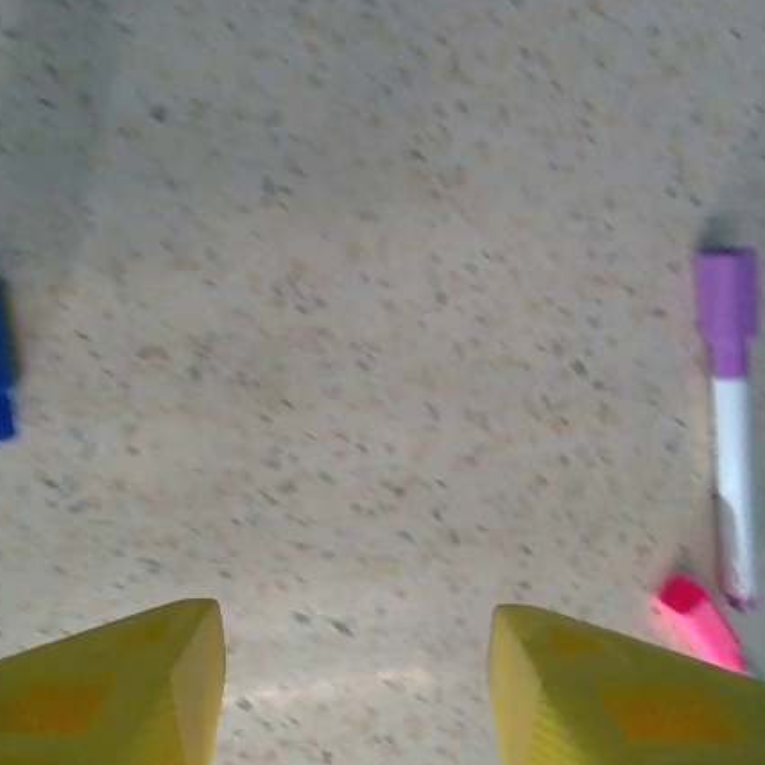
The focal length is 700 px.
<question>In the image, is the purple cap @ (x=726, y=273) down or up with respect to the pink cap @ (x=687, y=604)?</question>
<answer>Up.</answer>
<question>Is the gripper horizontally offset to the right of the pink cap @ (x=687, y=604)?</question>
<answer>Nope.</answer>
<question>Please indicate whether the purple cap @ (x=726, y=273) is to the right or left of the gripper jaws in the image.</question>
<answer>Right.</answer>
